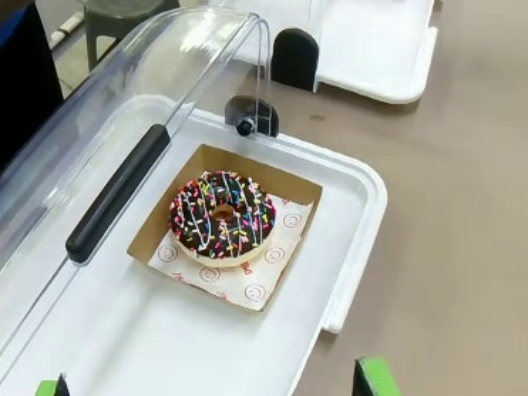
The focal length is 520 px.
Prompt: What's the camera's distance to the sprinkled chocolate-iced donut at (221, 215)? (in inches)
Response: 17.6 inches

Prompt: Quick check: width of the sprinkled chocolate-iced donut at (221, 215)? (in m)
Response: 0.088 metres

